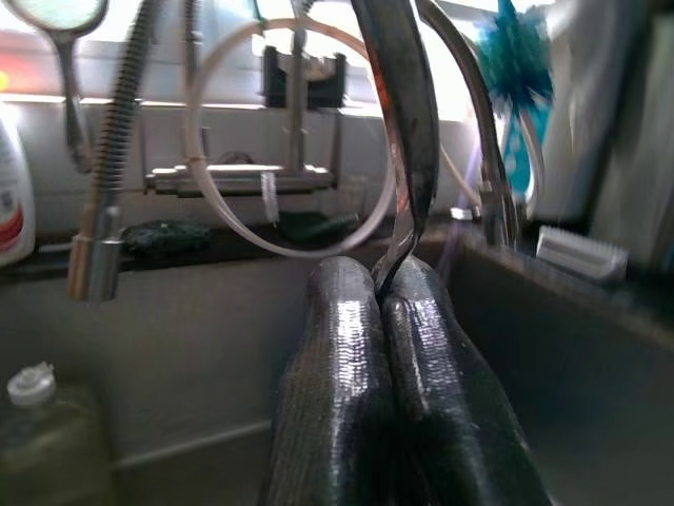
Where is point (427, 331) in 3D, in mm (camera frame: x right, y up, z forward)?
(14, -13, 68)

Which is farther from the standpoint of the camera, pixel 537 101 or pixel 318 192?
pixel 318 192

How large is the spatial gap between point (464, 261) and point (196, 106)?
12.97 inches

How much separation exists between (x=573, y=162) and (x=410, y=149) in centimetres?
44.0

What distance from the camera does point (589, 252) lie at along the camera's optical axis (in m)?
0.40

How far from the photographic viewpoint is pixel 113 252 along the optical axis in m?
0.23

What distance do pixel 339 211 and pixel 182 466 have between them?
31.0cm

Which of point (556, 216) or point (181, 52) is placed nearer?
point (181, 52)

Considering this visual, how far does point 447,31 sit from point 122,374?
1.320 ft

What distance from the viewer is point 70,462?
1.120ft

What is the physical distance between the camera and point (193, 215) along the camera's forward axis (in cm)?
40.9

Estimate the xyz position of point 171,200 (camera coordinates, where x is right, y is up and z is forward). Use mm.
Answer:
(-161, 48, 398)

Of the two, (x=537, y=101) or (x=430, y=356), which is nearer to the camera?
(x=430, y=356)

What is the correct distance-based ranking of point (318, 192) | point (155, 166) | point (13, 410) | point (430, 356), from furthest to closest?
point (318, 192) → point (155, 166) → point (13, 410) → point (430, 356)

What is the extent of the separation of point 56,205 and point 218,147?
0.508 feet

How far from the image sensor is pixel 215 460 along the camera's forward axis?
0.44 m

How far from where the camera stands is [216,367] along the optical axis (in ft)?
1.41

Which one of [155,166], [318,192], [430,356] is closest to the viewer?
[430,356]

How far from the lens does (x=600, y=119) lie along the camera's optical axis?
0.42 meters

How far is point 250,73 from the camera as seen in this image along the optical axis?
429 millimetres

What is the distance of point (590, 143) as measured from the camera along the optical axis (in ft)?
1.40

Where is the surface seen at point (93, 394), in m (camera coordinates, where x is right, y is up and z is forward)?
(-0.223, -0.128, 0.377)

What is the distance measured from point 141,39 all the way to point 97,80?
0.19 metres
